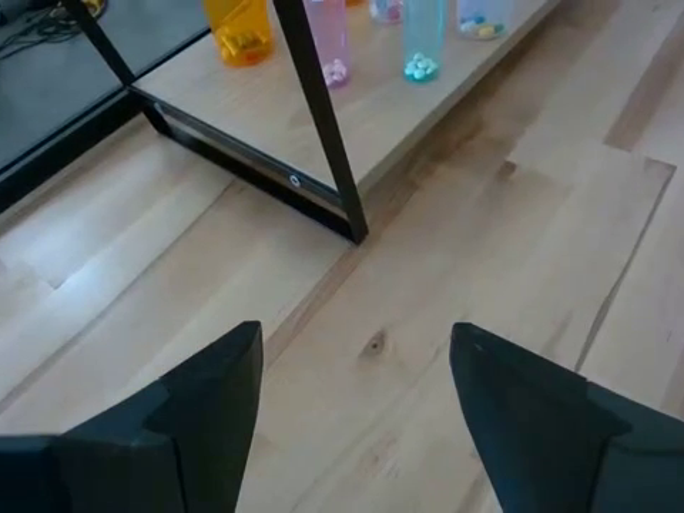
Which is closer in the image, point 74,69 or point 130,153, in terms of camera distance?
point 130,153

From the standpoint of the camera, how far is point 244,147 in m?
0.269

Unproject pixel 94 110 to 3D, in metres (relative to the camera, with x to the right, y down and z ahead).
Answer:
(-0.200, -0.118, 0.360)

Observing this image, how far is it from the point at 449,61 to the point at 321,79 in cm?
14.7

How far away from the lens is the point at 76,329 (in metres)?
0.256

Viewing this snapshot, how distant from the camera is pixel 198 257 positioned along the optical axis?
0.919 ft

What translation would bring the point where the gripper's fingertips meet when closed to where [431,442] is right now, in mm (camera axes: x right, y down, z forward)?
(35, 62, 94)

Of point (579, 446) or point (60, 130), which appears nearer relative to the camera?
point (579, 446)

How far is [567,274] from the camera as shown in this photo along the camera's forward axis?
0.249m

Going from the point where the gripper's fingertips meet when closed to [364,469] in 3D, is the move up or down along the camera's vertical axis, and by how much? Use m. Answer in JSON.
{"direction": "down", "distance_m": 0.072}

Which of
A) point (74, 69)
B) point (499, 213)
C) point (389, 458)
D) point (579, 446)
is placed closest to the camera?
point (579, 446)

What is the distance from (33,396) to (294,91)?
23.2 cm

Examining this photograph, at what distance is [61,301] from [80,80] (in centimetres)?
209.1

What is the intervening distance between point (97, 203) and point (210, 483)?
0.990 ft

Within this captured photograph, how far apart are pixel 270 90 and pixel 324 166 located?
86mm

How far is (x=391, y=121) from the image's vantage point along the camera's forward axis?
26.6 centimetres

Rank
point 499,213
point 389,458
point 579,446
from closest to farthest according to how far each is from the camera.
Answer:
point 579,446 → point 389,458 → point 499,213

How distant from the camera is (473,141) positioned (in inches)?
12.50

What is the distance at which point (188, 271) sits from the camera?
27.4 cm

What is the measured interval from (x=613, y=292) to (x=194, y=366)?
0.230 m

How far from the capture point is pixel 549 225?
0.269 m

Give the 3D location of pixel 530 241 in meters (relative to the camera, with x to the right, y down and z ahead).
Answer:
(0.105, -0.008, 0.264)

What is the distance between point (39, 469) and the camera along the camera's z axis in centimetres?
3.3

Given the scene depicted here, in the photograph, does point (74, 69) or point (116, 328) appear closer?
point (116, 328)

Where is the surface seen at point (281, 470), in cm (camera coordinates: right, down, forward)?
(-2.7, 9.5, 20.2)

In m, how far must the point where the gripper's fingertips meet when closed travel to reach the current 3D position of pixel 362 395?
0.119

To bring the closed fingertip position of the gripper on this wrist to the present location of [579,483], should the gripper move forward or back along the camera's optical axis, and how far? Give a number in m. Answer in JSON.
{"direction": "back", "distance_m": 0.046}
